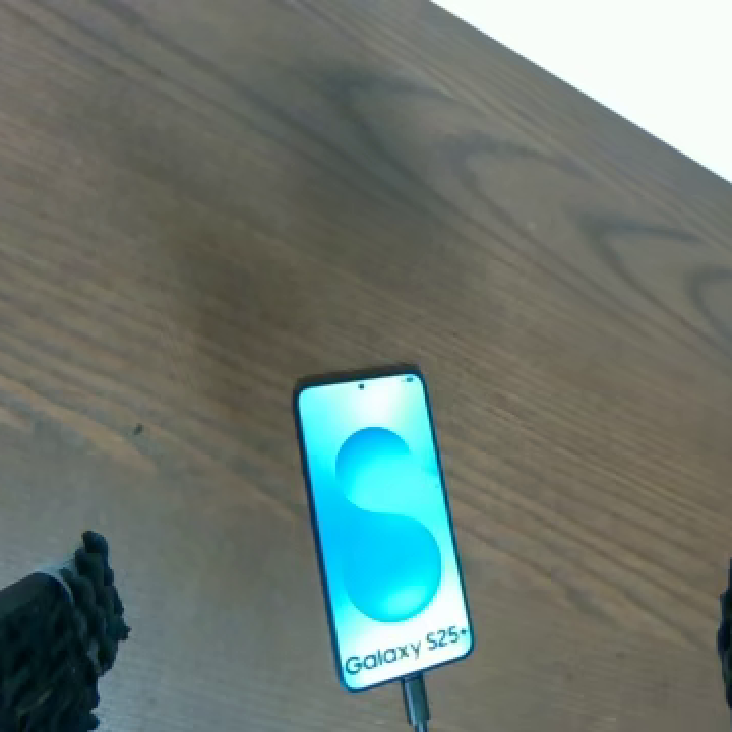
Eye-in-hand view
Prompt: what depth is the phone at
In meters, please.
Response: 0.354 meters

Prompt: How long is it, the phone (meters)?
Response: 0.158 meters

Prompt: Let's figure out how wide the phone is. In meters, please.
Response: 0.074 meters

